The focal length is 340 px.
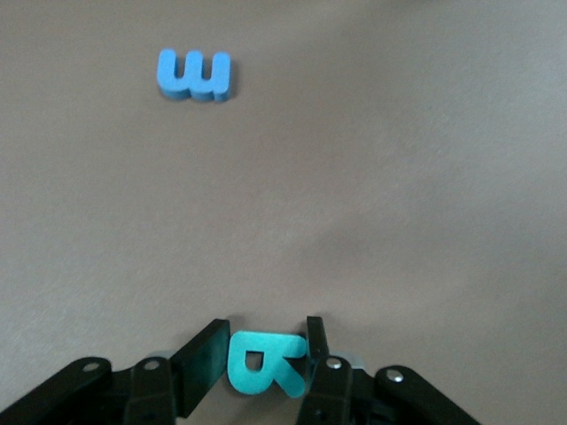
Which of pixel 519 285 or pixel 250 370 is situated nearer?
pixel 250 370

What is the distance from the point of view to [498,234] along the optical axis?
6.94 inches

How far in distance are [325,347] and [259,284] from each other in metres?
0.04

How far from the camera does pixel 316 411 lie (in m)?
0.09

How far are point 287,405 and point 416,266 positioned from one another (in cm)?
8.9

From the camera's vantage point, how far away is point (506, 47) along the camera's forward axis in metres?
0.20

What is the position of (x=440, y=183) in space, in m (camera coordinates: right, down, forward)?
(0.081, -0.017, 0.180)

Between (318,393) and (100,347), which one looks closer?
(318,393)

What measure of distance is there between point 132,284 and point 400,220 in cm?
13.3

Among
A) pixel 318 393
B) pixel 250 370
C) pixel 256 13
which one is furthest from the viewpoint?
pixel 256 13

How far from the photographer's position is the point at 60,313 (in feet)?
0.50

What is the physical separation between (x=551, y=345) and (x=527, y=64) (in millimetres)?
157

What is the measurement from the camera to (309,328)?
0.483 feet

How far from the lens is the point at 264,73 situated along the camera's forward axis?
7.30 inches

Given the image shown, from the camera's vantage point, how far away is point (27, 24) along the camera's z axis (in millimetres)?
180

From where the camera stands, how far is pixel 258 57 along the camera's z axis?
0.19 meters

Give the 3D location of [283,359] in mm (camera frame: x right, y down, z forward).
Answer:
(-1, 61, 147)
